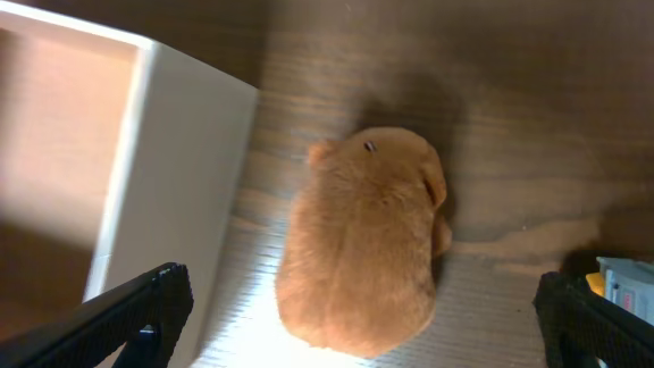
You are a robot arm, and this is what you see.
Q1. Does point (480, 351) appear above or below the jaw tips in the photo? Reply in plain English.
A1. In the photo, point (480, 351) is below the jaw tips.

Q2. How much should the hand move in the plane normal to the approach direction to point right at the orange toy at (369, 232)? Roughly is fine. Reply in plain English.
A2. It's 4 mm to the right and 21 mm down in the gripper's frame.

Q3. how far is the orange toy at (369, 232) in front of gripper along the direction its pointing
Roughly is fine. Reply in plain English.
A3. Around 58 mm forward.

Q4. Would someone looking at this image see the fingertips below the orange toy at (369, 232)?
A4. Yes.

